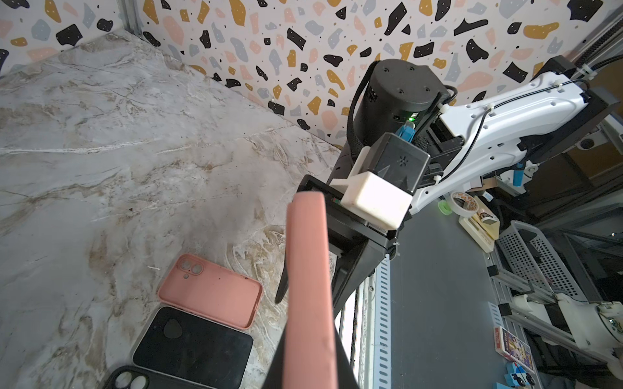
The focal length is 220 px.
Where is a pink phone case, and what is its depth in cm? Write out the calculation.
Pixel: (202, 288)
Edges: (168, 274), (257, 309)
Size in the image = sqrt((257 - 168)^2 + (309 - 274)^2) = 96 px
Physical size ≈ 15.1 cm
Depth = focal length * physical size / size in the image = 220 * 15.1 / 96 = 34.6 cm
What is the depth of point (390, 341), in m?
0.440
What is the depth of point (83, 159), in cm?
38.3
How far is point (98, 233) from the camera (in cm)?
33.9
